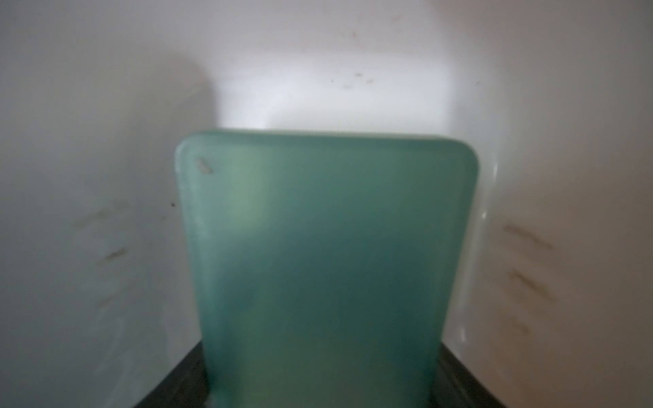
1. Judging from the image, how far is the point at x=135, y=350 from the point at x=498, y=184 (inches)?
6.0 in
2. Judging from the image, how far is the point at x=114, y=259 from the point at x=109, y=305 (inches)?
0.6 in
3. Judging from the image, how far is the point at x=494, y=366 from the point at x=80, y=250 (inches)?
5.9 in
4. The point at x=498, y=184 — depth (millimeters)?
The depth is 79 mm.
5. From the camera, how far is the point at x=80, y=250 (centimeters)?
Approximately 7.2 cm.
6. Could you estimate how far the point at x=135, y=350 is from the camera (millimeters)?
94 mm or so.
